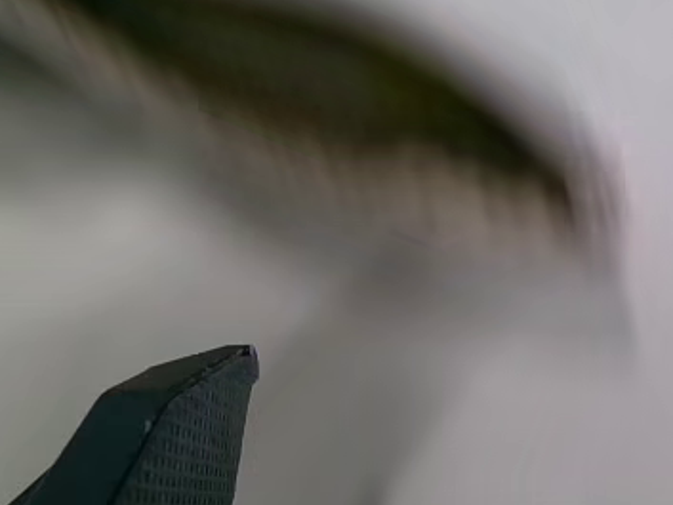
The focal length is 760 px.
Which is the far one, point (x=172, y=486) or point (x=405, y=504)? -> point (x=405, y=504)
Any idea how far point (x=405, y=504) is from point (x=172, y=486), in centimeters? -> 8.3 cm
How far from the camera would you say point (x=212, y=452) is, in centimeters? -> 8.7 cm
